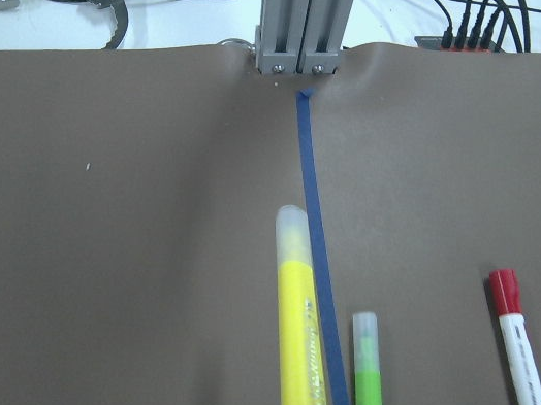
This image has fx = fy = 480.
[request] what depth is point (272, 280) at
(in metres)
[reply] 0.321 m.
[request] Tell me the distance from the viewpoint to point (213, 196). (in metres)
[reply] 0.346 m.
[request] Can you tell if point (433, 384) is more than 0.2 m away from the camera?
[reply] Yep.
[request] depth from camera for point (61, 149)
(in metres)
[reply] 0.354 m.
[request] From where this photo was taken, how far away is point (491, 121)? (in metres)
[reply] 0.400 m.
